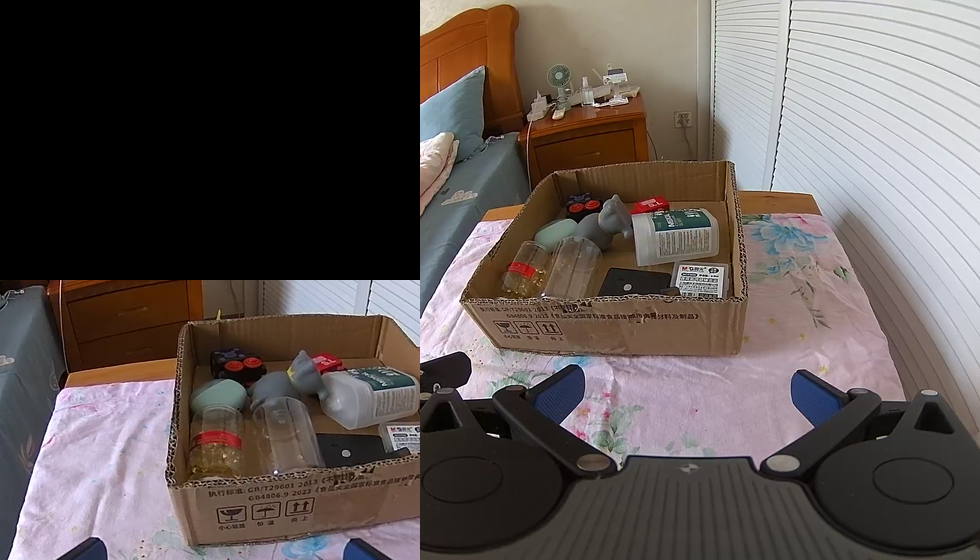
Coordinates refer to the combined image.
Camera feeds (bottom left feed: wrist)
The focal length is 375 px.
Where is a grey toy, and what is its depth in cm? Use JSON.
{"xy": [300, 380], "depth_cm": 33.3}
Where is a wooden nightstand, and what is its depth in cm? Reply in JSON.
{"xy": [128, 307], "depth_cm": 105.0}
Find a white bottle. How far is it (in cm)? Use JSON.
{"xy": [375, 397], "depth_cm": 30.7}
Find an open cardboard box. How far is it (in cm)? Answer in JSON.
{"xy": [329, 503], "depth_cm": 25.7}
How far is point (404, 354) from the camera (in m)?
0.378
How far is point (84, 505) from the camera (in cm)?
32.0
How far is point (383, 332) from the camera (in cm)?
41.6
